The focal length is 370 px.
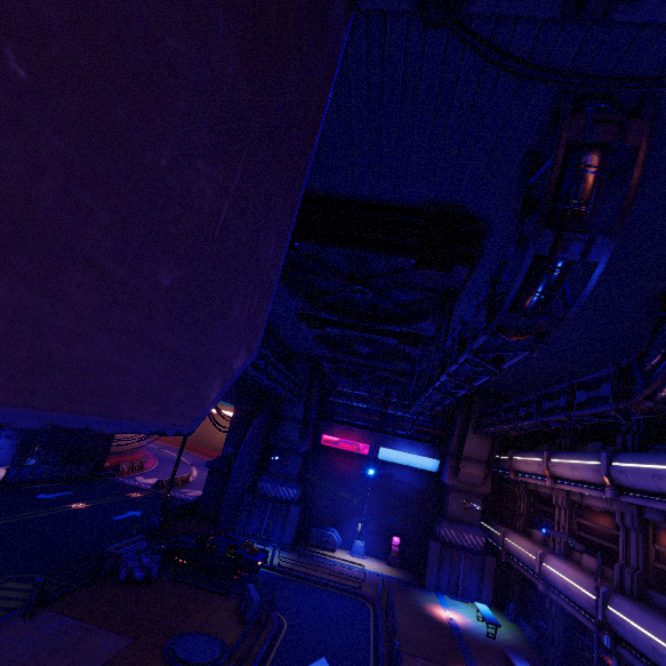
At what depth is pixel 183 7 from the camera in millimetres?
1623

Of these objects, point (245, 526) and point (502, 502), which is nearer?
point (245, 526)

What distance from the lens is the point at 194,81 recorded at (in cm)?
178

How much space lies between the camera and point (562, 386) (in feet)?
42.8

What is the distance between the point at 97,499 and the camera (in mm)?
26174

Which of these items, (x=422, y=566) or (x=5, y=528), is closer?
(x=5, y=528)

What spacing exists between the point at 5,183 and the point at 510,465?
26.3 meters

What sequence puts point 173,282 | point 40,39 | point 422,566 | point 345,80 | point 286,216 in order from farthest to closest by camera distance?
point 422,566
point 345,80
point 286,216
point 173,282
point 40,39

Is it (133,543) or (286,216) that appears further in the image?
(133,543)

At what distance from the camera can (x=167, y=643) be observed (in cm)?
1178

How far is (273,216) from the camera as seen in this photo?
304 cm

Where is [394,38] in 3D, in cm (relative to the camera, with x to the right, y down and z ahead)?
(82, -387, 491)

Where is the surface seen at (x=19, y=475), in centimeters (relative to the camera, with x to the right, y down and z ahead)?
(-2190, 1004, 2551)

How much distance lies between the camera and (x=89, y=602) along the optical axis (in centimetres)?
1318

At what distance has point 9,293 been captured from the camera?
111 centimetres

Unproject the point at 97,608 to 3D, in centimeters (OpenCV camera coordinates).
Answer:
(-845, 992, 1294)

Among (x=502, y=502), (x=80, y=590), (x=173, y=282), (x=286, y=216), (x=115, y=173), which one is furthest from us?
(x=502, y=502)

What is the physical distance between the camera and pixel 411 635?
52.6 ft

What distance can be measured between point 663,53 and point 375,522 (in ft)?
94.4

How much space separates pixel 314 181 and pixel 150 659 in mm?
14532

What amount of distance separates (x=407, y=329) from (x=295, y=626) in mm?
13440

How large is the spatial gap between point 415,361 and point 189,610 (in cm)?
1340

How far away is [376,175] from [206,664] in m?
14.8
